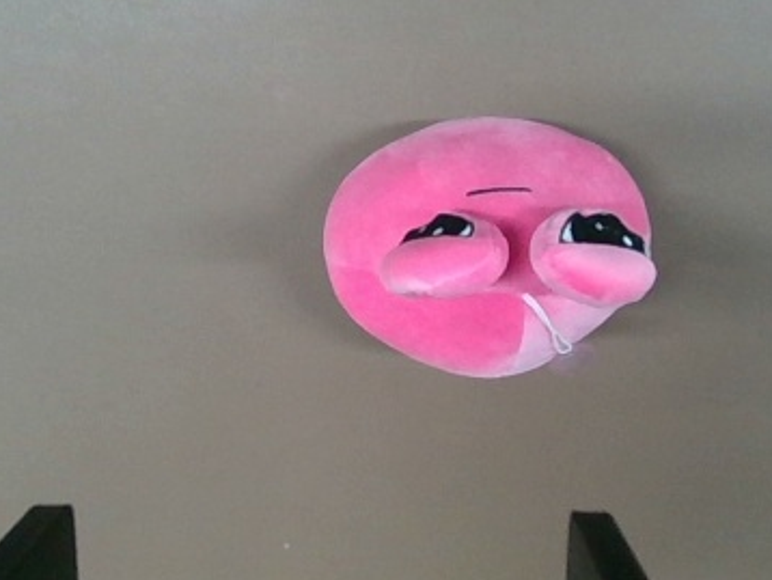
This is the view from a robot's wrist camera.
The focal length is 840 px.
The pink toy: how wide?
19.1 cm
Give me the range from the camera to the pink toy.
38.7 cm
